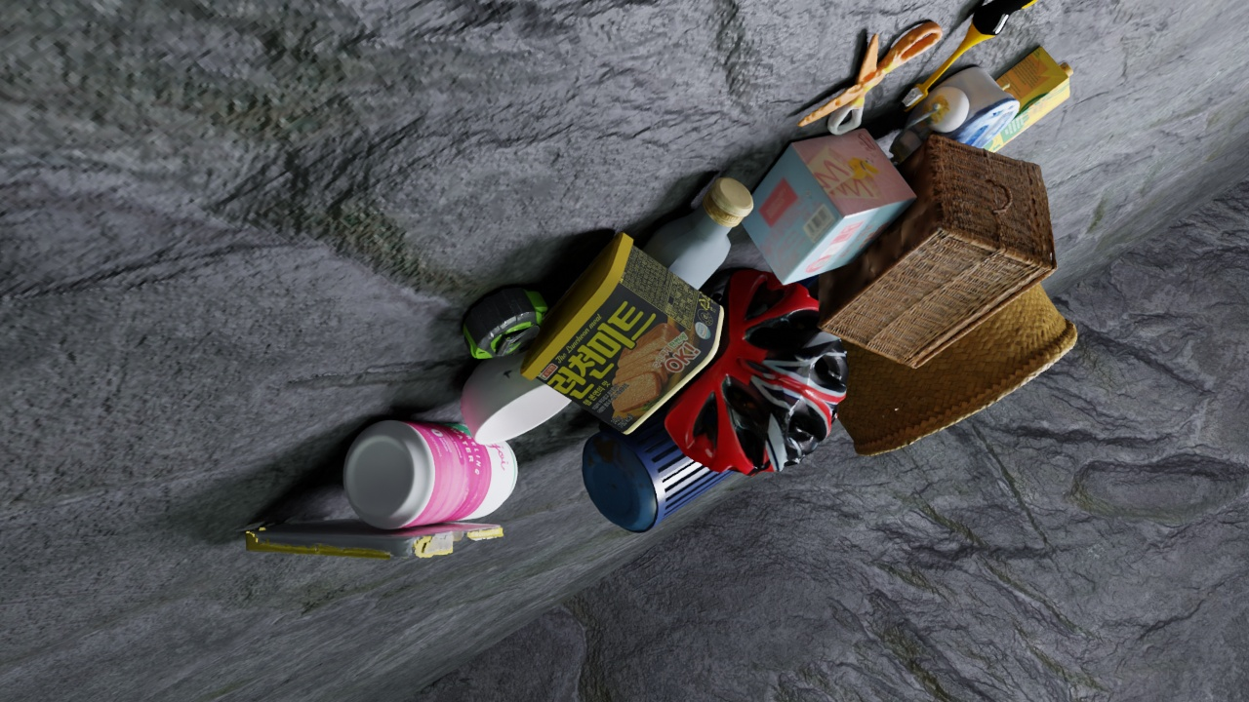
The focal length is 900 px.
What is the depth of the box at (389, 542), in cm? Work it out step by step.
Edges: (246, 531), (501, 537)
Physical size across the view ≈ 22.5 cm
Apparent size = √((501 - 246)² + (537 - 531)²) = 255 px
Depth = focal length · physical size / apparent size = 900 · 22.5 / 255 = 79.4 cm
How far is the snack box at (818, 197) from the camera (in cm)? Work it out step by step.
Edges: (759, 251), (883, 152)
Physical size across the view ≈ 13.2 cm
Apparent size = √((883 - 759)² + (251 - 152)²) = 159 px
Depth = focal length · physical size / apparent size = 900 · 13.2 / 159 = 74.7 cm
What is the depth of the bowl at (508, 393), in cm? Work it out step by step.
Edges: (474, 439), (554, 389)
Physical size across the view ≈ 8.0 cm
Apparent size = √((554 - 474)² + (439 - 389)²) = 94 px
Depth = focal length · physical size / apparent size = 900 · 8.0 / 94 = 76.6 cm
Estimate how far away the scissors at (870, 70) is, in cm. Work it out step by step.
Edges: (934, 21), (828, 131)
Physical size across the view ≈ 11.3 cm
Apparent size = √((934 - 828)² + (131 - 21)²) = 153 px
Depth = focal length · physical size / apparent size = 900 · 11.3 / 153 = 66.5 cm
